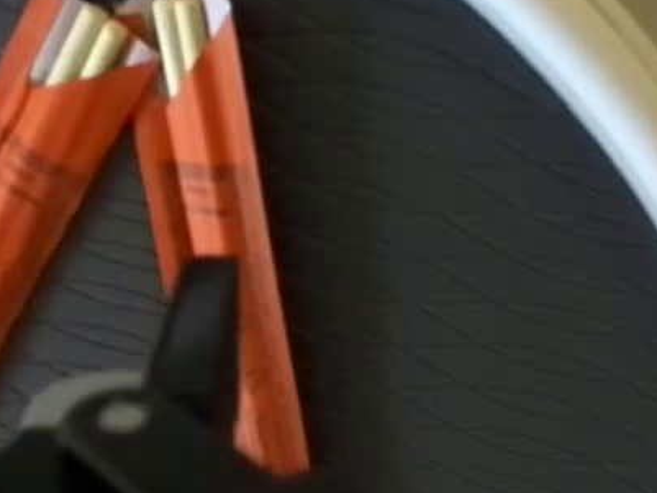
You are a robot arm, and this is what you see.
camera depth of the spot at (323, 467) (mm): 266
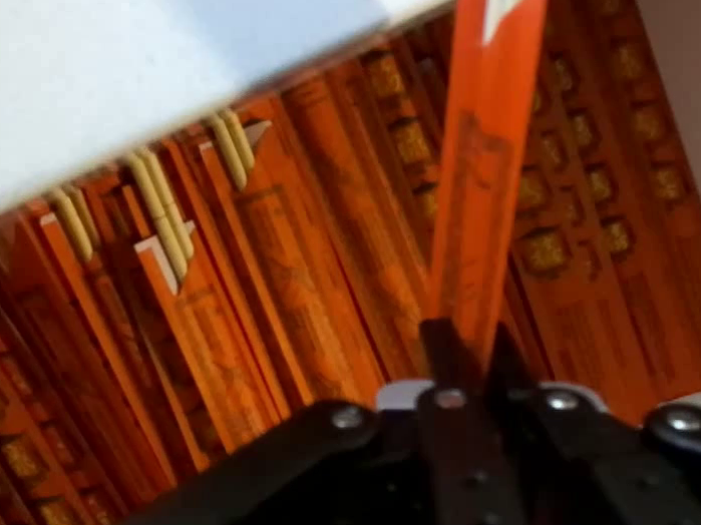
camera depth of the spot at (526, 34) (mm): 122
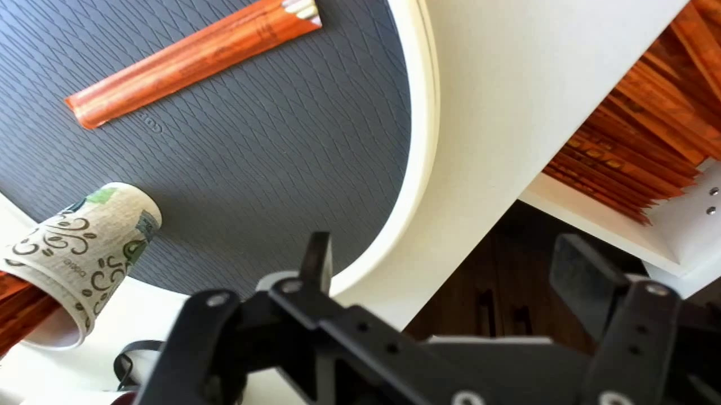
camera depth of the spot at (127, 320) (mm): 518
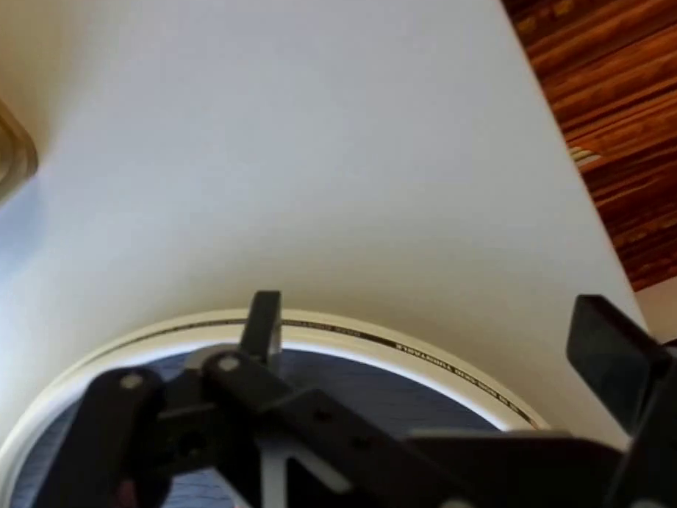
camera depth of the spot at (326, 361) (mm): 318
